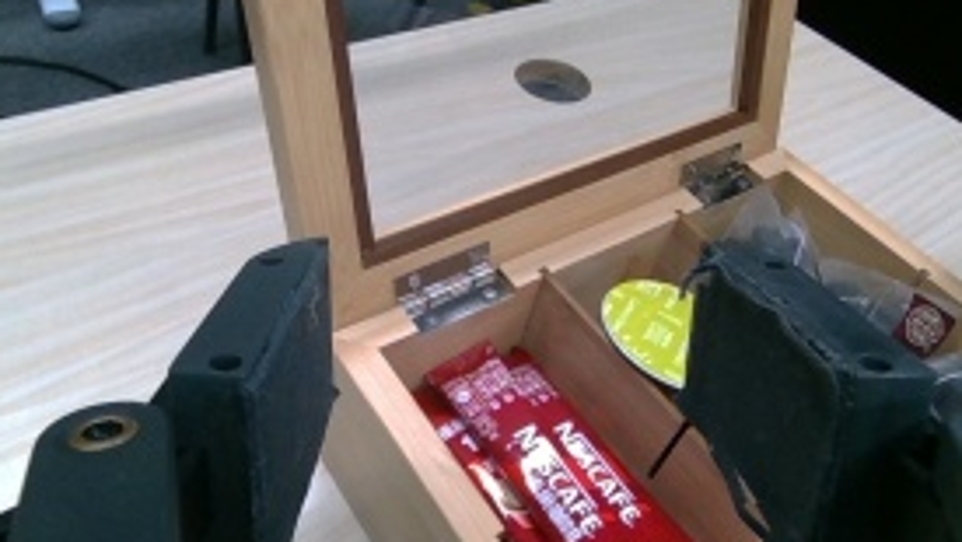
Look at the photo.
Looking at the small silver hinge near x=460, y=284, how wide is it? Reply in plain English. The small silver hinge near x=460, y=284: about 1.8 cm.
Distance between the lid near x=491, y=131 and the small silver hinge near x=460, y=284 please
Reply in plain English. roughly 5.2 cm
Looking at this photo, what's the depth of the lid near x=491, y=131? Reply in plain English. Approximately 25.4 cm.
